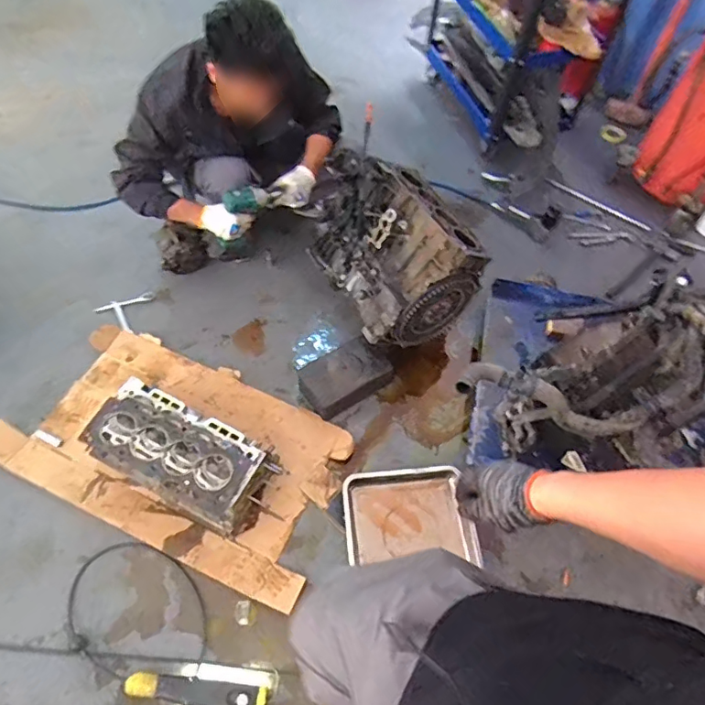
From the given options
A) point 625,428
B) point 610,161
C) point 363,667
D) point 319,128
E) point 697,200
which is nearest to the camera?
point 363,667

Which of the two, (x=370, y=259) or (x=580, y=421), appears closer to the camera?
(x=580, y=421)

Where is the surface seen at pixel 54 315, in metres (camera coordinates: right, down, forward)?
(-1.028, -0.128, 1.818)

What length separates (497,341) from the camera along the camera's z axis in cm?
187.5

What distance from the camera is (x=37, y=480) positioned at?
1493mm

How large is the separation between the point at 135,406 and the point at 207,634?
60.8 cm

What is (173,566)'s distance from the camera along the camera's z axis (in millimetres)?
1396

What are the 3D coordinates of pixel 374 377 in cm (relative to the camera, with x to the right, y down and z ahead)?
(7.1, 8.0, 167.9)

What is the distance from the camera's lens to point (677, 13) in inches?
84.62

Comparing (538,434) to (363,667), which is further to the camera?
(538,434)

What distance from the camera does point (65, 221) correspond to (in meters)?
1.874

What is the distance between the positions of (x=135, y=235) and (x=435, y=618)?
1.719 metres

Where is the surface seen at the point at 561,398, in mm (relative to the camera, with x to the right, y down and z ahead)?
(478, 106, 1206)

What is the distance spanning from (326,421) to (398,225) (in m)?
0.637

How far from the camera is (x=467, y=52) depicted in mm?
2454

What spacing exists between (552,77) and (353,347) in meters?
1.464

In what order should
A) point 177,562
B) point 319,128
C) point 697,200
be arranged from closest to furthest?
point 177,562 → point 319,128 → point 697,200

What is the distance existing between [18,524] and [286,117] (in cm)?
137.6

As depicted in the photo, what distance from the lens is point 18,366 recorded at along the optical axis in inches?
68.43

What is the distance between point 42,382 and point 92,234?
0.545 metres

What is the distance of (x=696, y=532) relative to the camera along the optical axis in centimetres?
41.3

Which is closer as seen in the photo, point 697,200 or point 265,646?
point 265,646

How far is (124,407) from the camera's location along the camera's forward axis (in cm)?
141.0
